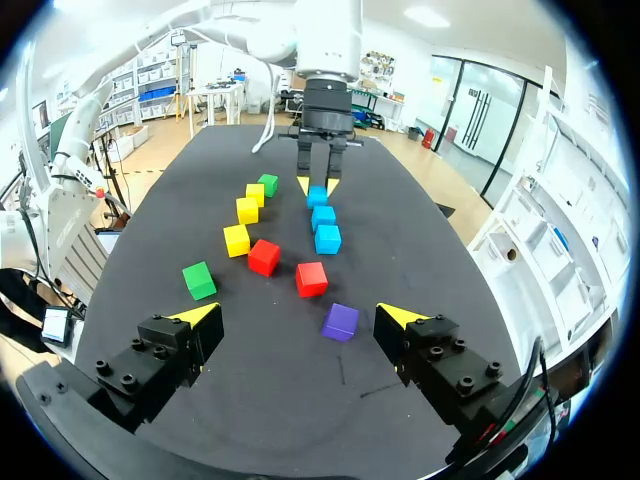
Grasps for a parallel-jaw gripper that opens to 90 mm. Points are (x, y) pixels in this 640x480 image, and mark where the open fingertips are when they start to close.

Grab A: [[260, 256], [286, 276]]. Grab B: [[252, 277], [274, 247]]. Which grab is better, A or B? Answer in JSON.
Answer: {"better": "B", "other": "finger_hits_object"}

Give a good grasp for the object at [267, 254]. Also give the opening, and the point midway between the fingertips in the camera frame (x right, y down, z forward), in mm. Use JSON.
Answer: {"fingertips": [[253, 285], [274, 242]], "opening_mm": 75, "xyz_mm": [-54, 38, 269]}

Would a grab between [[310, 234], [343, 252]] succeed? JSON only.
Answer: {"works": true}

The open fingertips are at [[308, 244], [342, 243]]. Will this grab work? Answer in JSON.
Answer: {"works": true}

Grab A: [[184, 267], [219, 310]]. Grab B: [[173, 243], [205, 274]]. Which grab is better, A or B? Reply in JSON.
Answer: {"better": "A", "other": "finger_hits_object"}

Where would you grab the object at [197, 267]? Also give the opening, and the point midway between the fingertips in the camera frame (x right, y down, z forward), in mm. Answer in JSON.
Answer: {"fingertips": [[183, 293], [220, 278]], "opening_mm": 51, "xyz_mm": [-126, 64, 227]}

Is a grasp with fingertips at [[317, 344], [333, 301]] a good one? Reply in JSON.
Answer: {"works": true}

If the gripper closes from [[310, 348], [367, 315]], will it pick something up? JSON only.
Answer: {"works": true}

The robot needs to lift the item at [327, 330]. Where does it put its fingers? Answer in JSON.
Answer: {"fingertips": [[315, 319], [359, 332]]}

